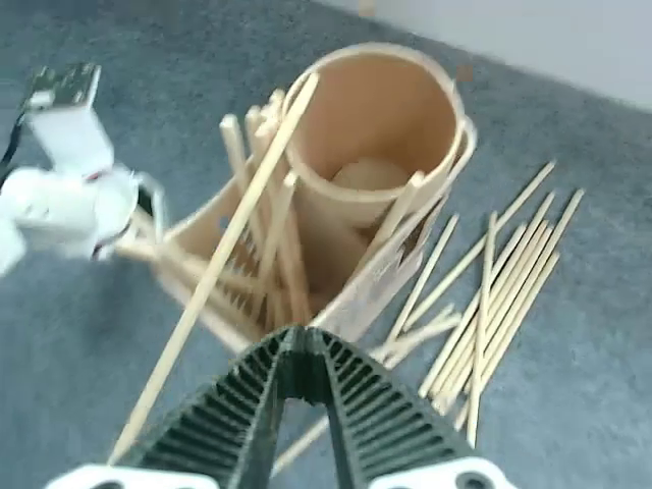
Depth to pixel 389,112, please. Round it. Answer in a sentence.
The camera sees pixel 389,112 at a depth of 0.24 m.

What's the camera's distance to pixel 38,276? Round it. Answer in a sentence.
By my estimate, pixel 38,276 is 0.35 m from the camera.

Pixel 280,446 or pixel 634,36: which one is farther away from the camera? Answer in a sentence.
Comparing how far pixel 280,446 and pixel 634,36 are from the camera, the farther is pixel 634,36.

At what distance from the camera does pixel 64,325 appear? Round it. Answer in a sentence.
Pixel 64,325 is at a depth of 0.34 m.

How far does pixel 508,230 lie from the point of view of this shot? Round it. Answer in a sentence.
Looking through the camera, pixel 508,230 is about 0.37 m away.

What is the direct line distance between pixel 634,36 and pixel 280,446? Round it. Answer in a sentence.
The distance separating pixel 634,36 and pixel 280,446 is roughly 0.42 m.

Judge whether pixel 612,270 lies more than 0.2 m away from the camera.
Yes.

